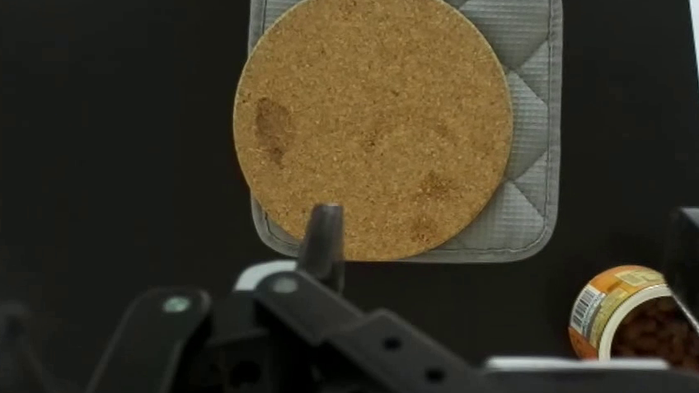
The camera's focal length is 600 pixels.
What is the distance between the camera and pixel 125,381 in metres?

The depth is 0.092 metres.

What is the distance between the camera and the grey pot holder located at 534,111 in metres?

The depth is 0.387 metres.

What is the distance between the camera and the open can located at 616,309 in metres?

The depth is 0.350 metres.

What is the distance between the camera and the cork round located at 372,119 in metres?

The depth is 0.386 metres.

What is the distance between the camera and pixel 60,360 in metres?

The depth is 0.434 metres.

What is the distance between the camera and pixel 153,374 in metres?

The depth is 0.093 metres.

What's the camera's distance to pixel 344,95 in metres?

I'd say 0.386 metres.

